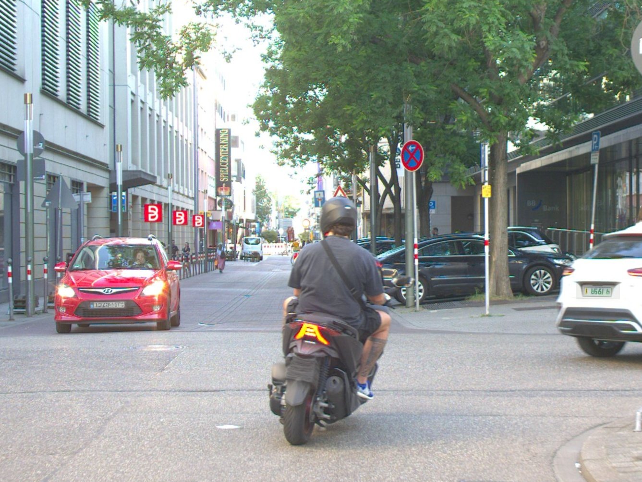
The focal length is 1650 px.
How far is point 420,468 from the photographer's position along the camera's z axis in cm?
1052

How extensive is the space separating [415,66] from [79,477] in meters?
23.9

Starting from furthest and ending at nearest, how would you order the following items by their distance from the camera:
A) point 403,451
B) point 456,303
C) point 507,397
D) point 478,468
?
point 456,303, point 507,397, point 403,451, point 478,468

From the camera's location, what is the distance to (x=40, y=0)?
1704 inches

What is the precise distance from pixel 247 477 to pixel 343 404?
1059 millimetres

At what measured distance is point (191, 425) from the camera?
1240cm

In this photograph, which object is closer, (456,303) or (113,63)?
(456,303)

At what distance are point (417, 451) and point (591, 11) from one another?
21.7m

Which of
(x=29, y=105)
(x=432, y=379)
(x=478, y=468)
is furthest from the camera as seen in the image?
(x=29, y=105)

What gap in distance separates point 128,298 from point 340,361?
14.3 meters

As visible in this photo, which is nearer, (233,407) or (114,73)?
(233,407)

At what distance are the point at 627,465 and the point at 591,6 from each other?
2228cm

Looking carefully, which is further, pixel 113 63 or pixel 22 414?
pixel 113 63

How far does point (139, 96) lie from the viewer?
69338mm

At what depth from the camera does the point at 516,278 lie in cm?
3255

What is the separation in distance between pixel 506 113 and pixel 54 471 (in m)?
21.4

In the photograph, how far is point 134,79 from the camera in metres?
69.3

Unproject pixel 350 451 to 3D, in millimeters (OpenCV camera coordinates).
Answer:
(201, 1409, 11092)

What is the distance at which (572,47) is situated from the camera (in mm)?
27913

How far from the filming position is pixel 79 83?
169ft

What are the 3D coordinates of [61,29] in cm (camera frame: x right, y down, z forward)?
(-745, -604, 4726)

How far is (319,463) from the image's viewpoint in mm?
10571

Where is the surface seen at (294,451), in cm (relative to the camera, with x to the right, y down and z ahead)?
(-18, 140, 1104)
